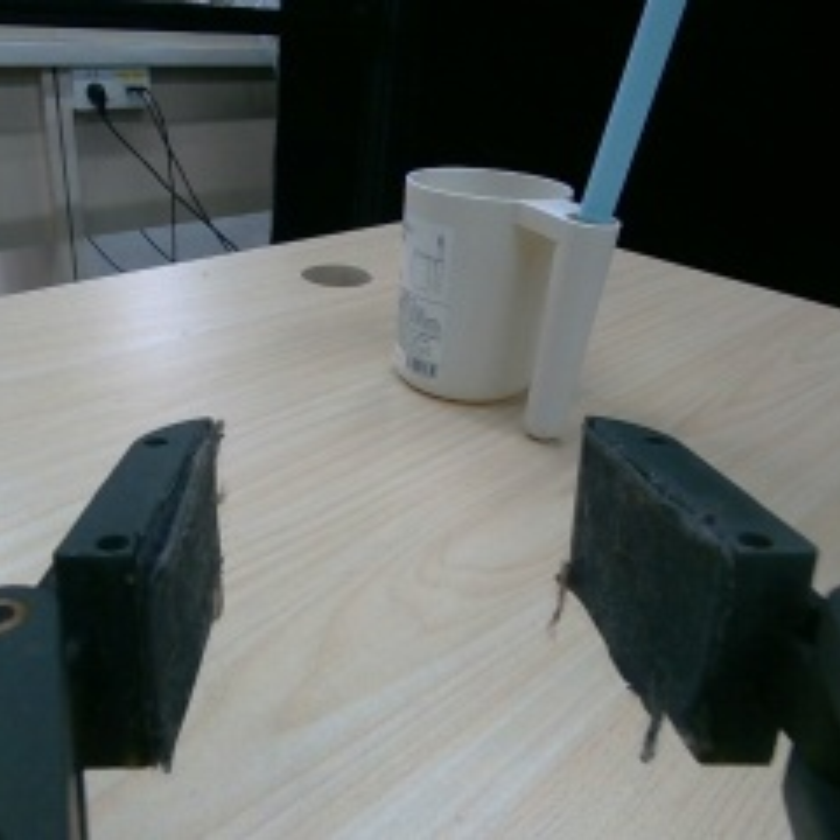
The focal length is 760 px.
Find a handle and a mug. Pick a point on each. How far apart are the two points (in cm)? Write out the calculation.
Handle: at (582, 239), depth ≈ 29.0 cm
Mug: at (505, 260), depth ≈ 32.5 cm
Offset in the image plane ≈ 2.2 cm
Depth offset = 32.5 - 29.0 = 3.5 cm
Total distance = √(offset in the image plane² + depth offset²) = √(2.2² + 3.5²) = 4.1 cm
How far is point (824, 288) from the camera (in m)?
0.90
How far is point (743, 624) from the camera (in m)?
0.07
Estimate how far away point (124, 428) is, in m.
0.32
